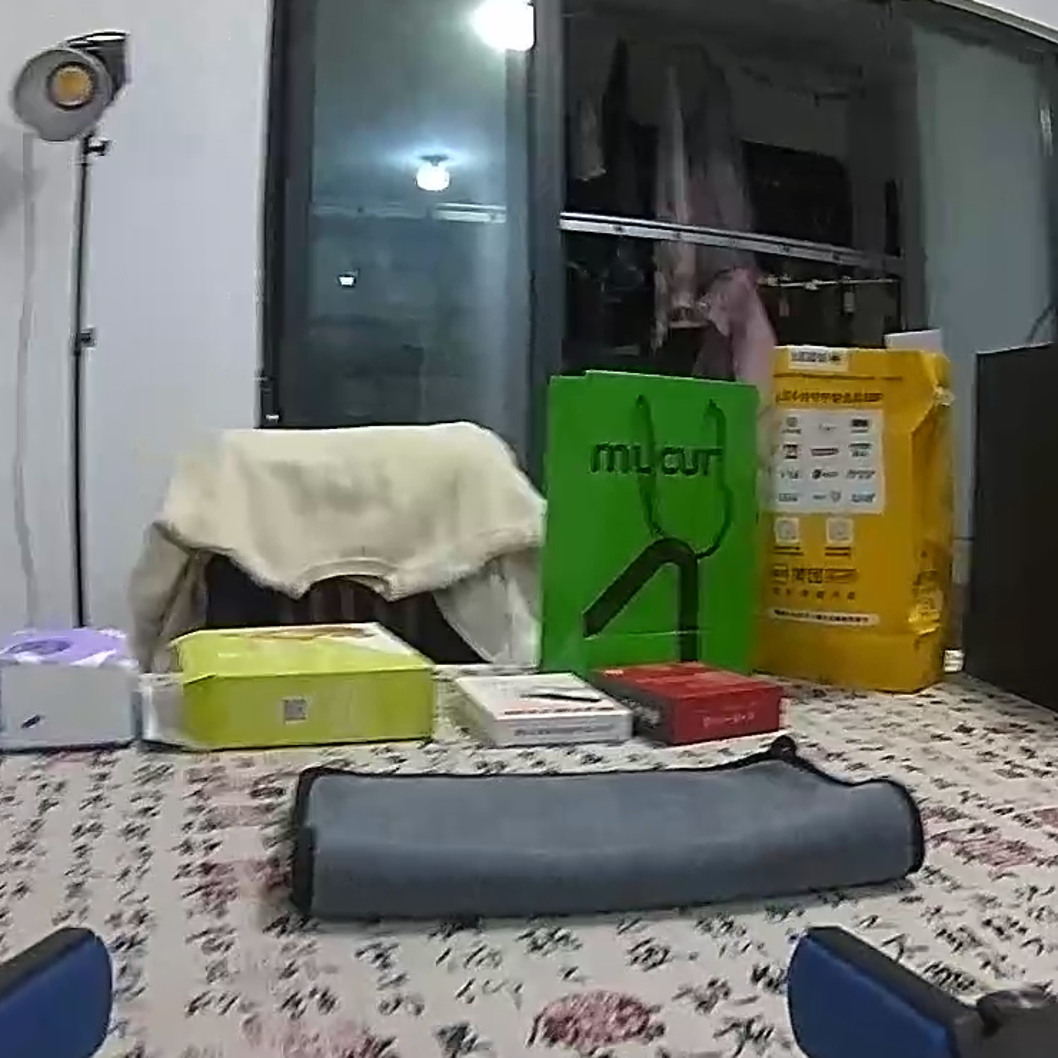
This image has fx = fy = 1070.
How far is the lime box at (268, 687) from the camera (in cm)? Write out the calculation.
Actual size ≈ 17.4 cm
Endpoints: (179, 690), (434, 684)
Apparent size = √((434 - 179)² + (690 - 684)²) = 255 px
Depth = focal length · actual size / apparent size = 1070 · 17.4 / 255 = 73.0 cm
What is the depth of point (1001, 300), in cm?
262.8
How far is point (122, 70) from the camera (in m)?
1.749
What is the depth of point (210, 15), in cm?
199.7
